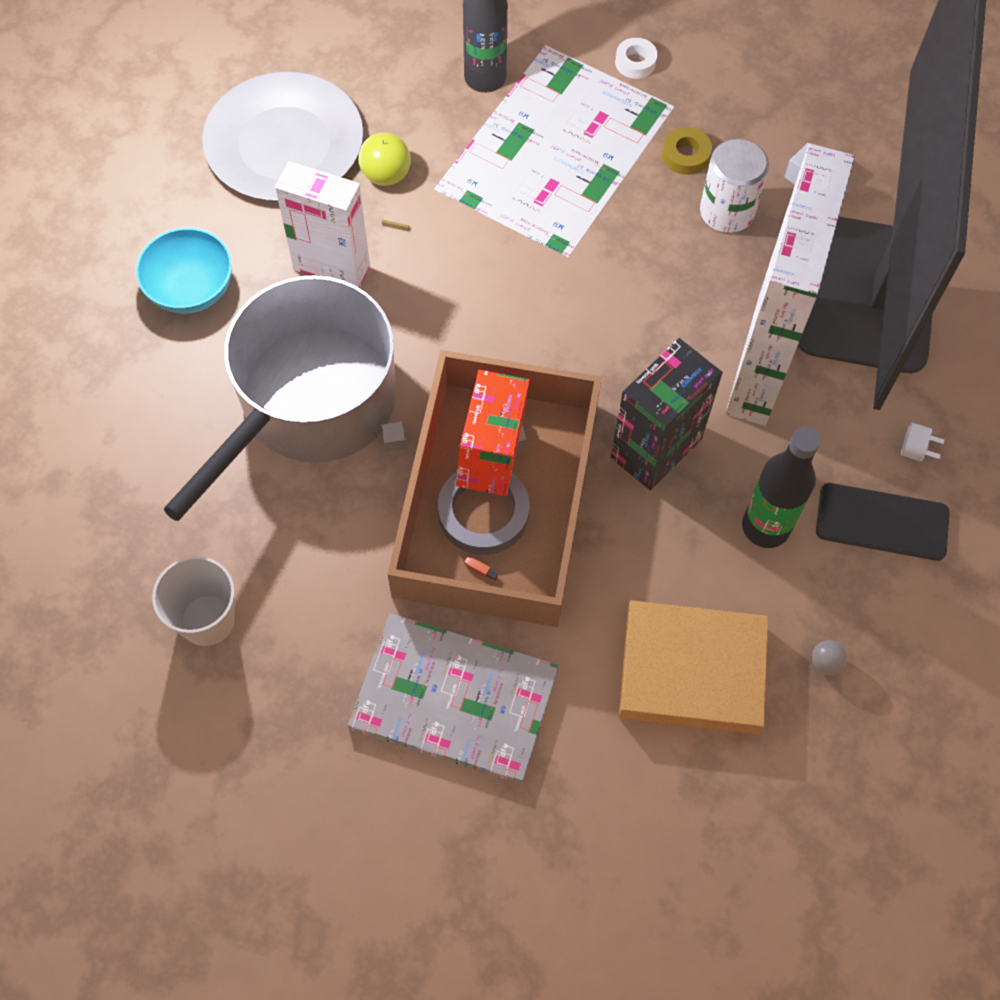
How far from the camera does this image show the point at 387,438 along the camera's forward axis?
1.71 m

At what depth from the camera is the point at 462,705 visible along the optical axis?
1.58m

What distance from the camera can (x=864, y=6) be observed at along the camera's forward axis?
2.04 m

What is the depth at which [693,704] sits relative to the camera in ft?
5.14

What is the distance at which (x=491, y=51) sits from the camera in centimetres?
189.4

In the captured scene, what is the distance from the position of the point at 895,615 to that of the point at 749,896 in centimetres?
37.8

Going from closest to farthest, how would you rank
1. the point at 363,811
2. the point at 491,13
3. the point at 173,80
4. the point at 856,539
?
the point at 363,811 → the point at 856,539 → the point at 491,13 → the point at 173,80

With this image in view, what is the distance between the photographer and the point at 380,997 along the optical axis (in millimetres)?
1467

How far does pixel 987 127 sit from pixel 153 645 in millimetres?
1326

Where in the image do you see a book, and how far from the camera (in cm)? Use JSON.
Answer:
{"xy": [454, 698], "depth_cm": 158.4}

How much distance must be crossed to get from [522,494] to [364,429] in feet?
0.68

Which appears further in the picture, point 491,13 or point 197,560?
point 491,13

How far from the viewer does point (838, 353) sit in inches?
70.26

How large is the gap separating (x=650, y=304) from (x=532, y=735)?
0.60 meters

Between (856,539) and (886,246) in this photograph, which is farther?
(886,246)

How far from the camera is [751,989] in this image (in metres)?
1.47

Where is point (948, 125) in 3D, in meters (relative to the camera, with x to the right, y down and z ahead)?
(0.474, -0.396, 1.475)

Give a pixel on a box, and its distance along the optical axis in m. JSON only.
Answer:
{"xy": [790, 282], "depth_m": 1.481}

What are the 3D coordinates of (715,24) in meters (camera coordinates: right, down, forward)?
(0.312, -0.689, 2.023)
